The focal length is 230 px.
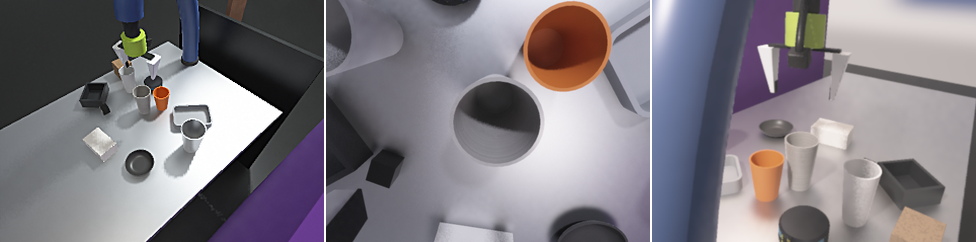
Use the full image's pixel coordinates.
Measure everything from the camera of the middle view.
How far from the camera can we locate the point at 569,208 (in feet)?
1.061

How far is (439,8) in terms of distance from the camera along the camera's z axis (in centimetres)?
24.8

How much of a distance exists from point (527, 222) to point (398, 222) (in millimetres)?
188

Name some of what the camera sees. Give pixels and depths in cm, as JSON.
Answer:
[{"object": "cube", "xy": [384, 168], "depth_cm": 27.6}, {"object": "bowl", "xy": [592, 241], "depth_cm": 33.5}, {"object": "cup", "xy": [497, 121], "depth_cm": 25.6}, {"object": "tray", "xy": [334, 138], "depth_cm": 25.8}]

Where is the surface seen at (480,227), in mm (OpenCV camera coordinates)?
(-11, 155, 337)

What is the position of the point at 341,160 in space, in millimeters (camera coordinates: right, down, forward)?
(-165, 44, 259)

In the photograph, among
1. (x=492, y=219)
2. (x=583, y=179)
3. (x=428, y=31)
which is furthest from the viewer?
(x=492, y=219)

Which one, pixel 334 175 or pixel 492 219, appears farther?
pixel 492 219

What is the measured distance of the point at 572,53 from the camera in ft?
0.763

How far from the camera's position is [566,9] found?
0.583 ft

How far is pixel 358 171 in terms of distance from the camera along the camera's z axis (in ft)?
1.024

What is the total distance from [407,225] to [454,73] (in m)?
0.234

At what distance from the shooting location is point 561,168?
0.304m

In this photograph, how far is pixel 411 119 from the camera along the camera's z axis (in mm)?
288

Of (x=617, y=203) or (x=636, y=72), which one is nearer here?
(x=636, y=72)

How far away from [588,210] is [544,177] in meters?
0.085

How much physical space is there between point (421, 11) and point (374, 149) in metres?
0.182

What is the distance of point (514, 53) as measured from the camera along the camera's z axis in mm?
260
